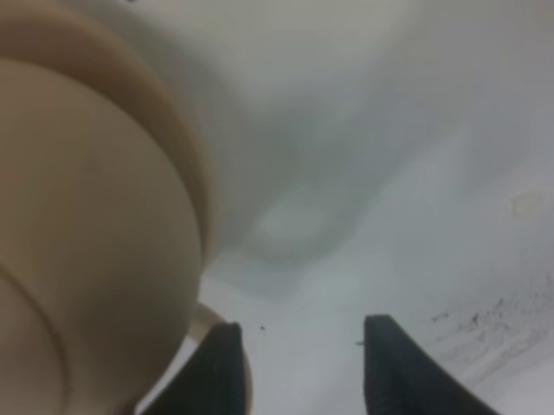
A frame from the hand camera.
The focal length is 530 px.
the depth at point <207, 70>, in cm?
13.4 cm.
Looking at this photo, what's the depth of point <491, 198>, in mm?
154 mm.
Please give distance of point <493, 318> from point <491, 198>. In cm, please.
4.5 cm.
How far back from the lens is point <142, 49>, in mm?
129 mm.
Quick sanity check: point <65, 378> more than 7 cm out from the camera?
Yep.
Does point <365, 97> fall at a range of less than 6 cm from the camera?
Nope.
